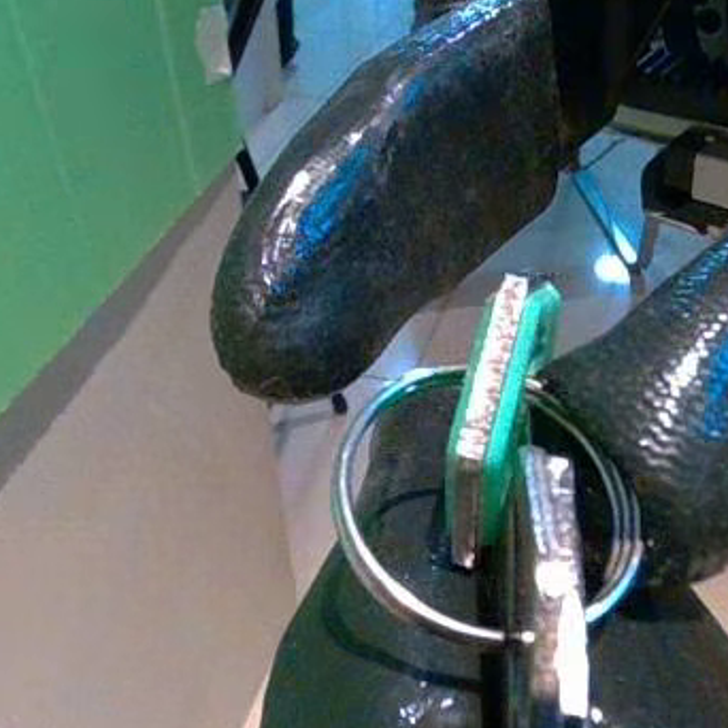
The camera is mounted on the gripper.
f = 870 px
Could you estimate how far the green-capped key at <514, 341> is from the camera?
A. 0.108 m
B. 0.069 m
B.
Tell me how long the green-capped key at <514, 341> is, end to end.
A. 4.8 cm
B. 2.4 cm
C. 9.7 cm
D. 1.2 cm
B.
